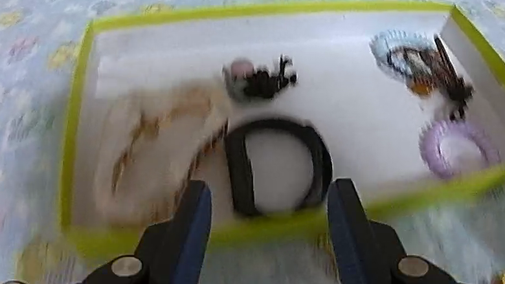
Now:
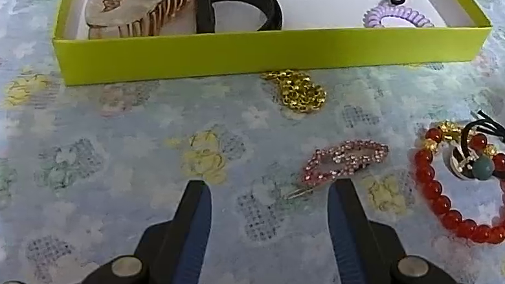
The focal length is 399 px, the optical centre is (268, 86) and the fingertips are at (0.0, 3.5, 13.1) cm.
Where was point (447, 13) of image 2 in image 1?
out of view
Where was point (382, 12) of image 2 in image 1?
[440, 132]
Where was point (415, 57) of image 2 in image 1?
[476, 189]
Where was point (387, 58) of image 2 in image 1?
[447, 196]
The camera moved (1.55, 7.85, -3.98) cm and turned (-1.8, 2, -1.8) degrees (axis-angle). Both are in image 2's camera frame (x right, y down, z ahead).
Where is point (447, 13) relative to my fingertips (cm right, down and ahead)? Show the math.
In image 1: out of view, so can't triangulate
Estimated depth: about 29.2 cm
Right of the camera: about 14.4 cm
Down from the camera: about -5.9 cm
Offset = (right, down, depth) - fingertips = (14.4, -5.9, 29.2) - (0.0, 3.5, 13.1) = (14.4, -9.4, 16.1) cm
If I closed now, would that point be between the fingertips? no
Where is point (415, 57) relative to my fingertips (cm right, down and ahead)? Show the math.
In image 1: (476, 189)
Lens distortion: too large to triangulate
Estimated depth: about 24.8 cm
Right of the camera: about 9.6 cm
Down from the camera: about -1.9 cm
Offset = (right, down, depth) - fingertips = (9.6, -1.9, 24.8) - (0.0, 3.5, 13.1) = (9.6, -5.4, 11.7) cm
If I closed now, would that point be between the fingertips? no
